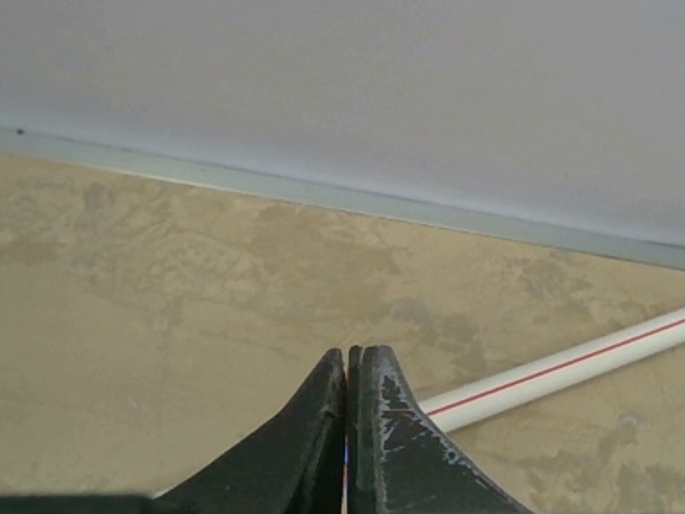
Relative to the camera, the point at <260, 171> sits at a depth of 24 inches.
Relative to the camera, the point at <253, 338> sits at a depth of 21 inches.
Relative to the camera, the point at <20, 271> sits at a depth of 21 inches.
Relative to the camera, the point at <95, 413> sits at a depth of 19 inches.
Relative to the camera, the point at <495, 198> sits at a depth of 24 inches.
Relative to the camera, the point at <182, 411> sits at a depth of 19 inches.
